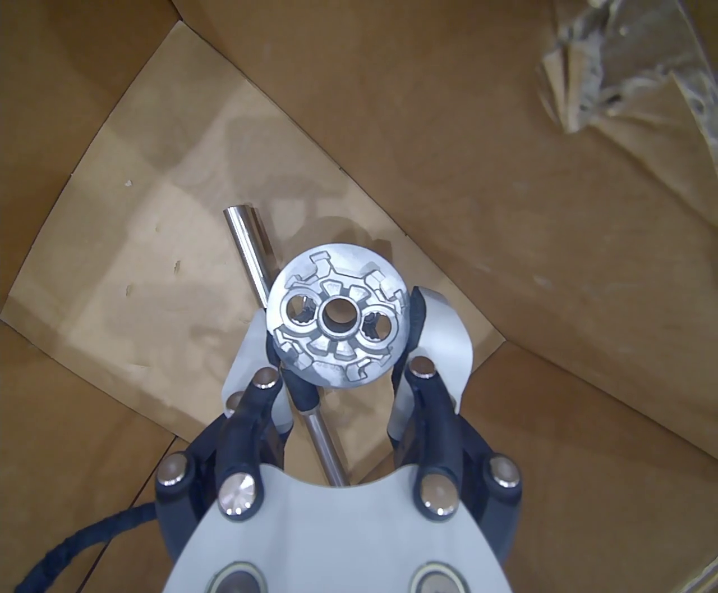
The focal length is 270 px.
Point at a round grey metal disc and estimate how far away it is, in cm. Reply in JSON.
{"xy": [336, 292], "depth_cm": 10.5}
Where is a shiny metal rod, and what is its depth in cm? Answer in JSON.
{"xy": [247, 247], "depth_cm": 14.8}
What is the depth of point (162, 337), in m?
0.17
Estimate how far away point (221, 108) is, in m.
0.14
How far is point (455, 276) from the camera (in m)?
0.17
